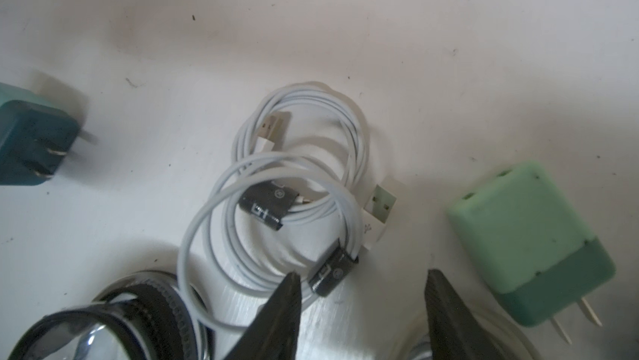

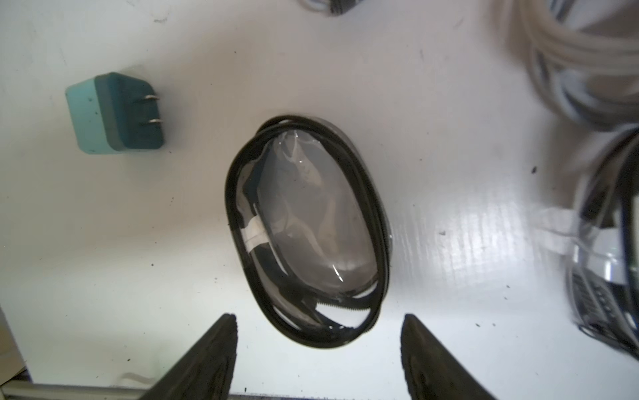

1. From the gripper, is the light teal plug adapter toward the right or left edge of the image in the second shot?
Left.
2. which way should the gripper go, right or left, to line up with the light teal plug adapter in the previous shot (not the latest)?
Right.
